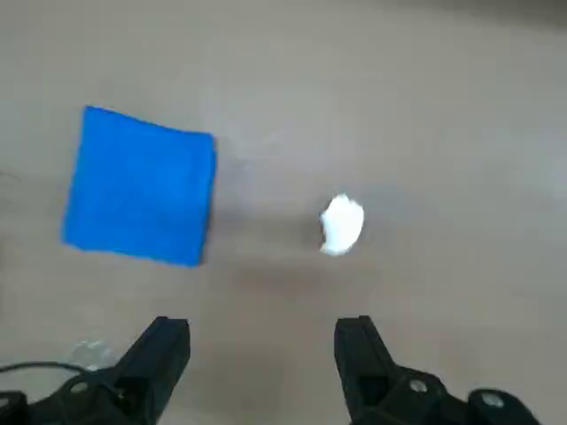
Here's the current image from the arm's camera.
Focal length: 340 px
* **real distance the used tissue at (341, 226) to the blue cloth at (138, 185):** 27.9 cm
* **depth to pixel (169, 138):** 45.5 cm
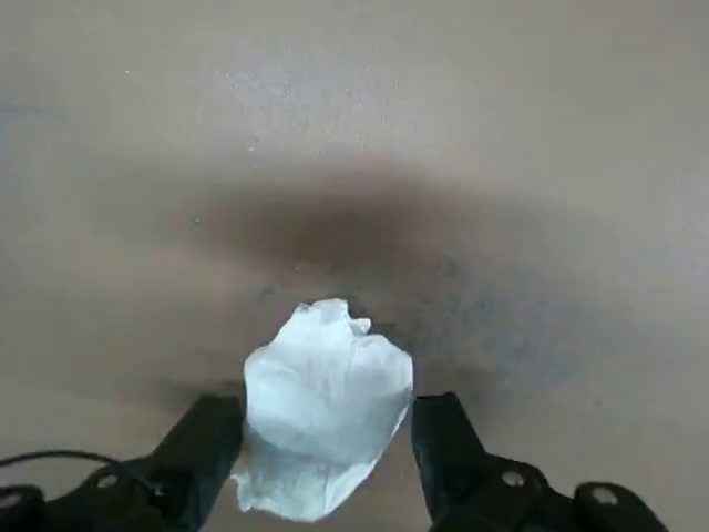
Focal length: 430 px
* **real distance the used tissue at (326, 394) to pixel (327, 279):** 4.1 cm
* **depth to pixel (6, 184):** 14.5 cm
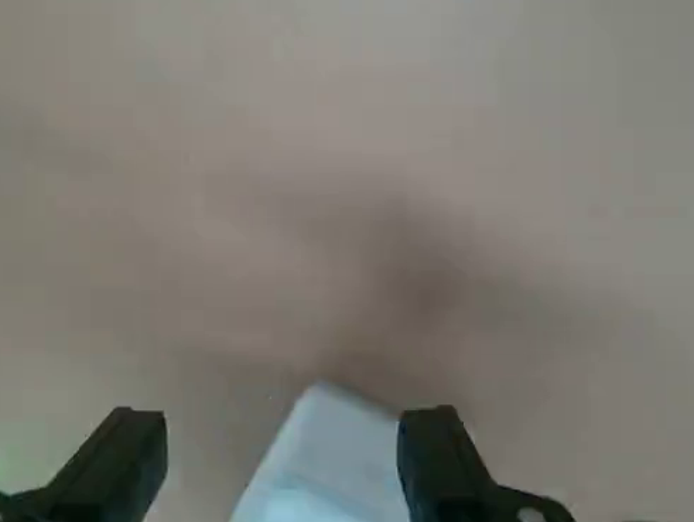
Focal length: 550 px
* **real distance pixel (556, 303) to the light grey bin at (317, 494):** 19.6 cm
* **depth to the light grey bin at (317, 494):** 30.2 cm
